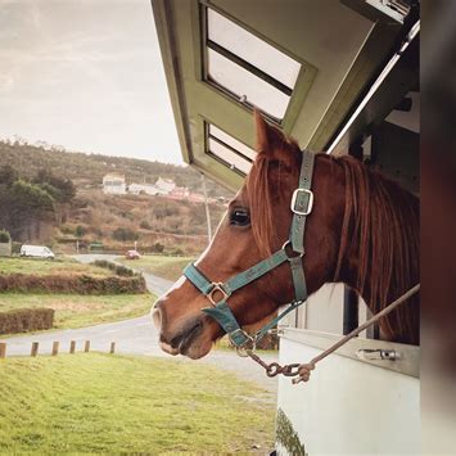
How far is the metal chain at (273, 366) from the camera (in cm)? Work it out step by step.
Edge pixels: (245, 351), (300, 366)
True size ≈ 10.1 cm
Size in pixels = √((300 - 245)² + (366 - 351)²) = 57 px
Focal length ≈ 490 px
Depth = focal length · true size / size in pixels = 490 · 10.1 / 57 = 86.8 cm
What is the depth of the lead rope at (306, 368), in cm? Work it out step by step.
Edge pixels: (245, 354), (420, 287)
True size ≈ 32.5 cm
Size in pixels = √((420 - 245)² + (354 - 287)²) = 187 px
Depth = focal length · true size / size in pixels = 490 · 32.5 / 187 = 85.2 cm
